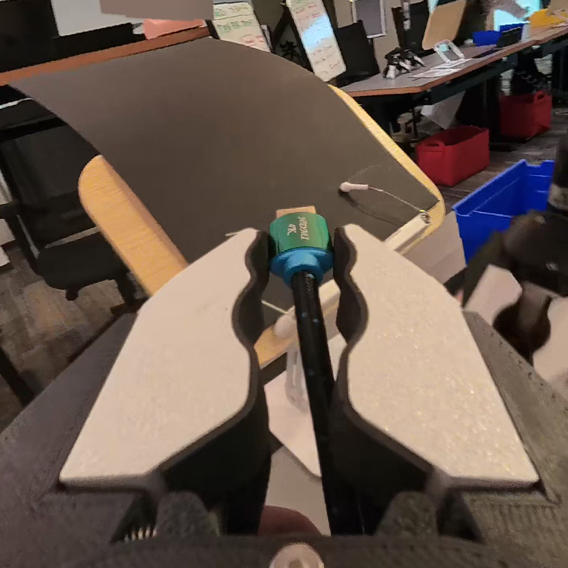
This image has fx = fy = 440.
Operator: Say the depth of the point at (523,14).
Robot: about 3.28 m
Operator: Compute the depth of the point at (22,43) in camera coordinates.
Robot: about 1.40 m
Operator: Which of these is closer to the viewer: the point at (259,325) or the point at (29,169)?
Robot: the point at (259,325)
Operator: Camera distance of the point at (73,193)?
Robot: about 1.90 m
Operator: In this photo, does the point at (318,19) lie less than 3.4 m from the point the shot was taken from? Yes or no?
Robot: yes
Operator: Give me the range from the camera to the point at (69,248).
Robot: about 1.85 m
